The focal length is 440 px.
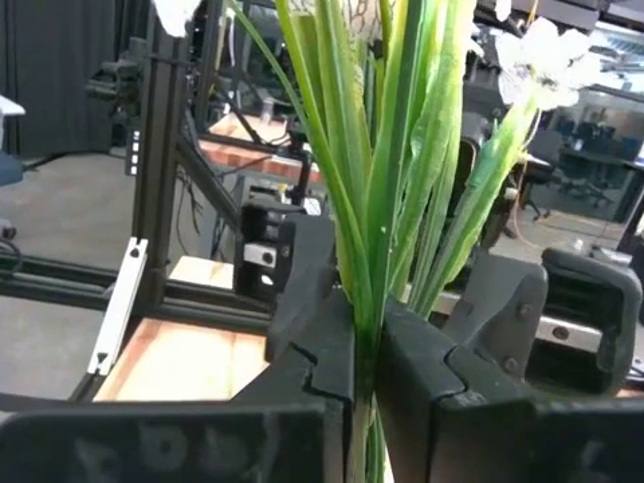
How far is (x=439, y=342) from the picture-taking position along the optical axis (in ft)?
0.250

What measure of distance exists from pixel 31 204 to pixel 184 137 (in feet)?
8.282

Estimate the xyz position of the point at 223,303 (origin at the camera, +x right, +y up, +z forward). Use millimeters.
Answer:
(-131, -83, 588)

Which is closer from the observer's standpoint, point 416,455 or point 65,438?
point 65,438

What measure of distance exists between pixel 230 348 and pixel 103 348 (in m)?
0.136

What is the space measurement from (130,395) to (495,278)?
39.3cm

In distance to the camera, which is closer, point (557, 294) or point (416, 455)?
point (416, 455)

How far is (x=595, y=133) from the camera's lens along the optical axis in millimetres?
4184

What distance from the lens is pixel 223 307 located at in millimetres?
579

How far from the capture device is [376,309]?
9.1cm

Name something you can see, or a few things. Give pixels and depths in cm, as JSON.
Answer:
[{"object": "bunched green stalks", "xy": [372, 287], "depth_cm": 9.6}]

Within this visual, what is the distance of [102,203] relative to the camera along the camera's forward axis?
2740 millimetres

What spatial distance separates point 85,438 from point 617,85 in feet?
17.732

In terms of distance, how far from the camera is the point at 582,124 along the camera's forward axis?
165.60 inches

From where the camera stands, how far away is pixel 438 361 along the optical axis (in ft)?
0.228

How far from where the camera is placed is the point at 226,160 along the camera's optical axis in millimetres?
1450

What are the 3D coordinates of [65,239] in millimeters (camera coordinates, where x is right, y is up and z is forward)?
(-1297, 11, 2230)

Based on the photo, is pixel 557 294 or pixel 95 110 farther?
pixel 95 110
